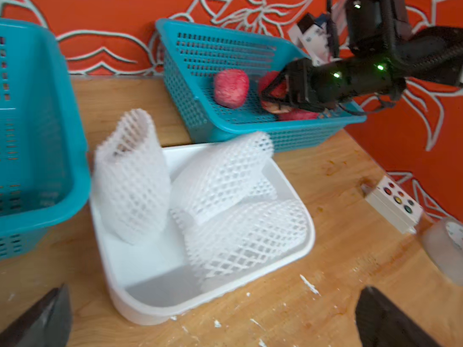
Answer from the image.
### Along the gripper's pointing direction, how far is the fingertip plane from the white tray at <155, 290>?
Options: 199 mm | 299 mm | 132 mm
132 mm

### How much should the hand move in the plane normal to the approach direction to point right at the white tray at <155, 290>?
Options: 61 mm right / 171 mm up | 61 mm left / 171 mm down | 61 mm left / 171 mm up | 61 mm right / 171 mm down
61 mm left / 171 mm down

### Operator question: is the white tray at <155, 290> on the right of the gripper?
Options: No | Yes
No

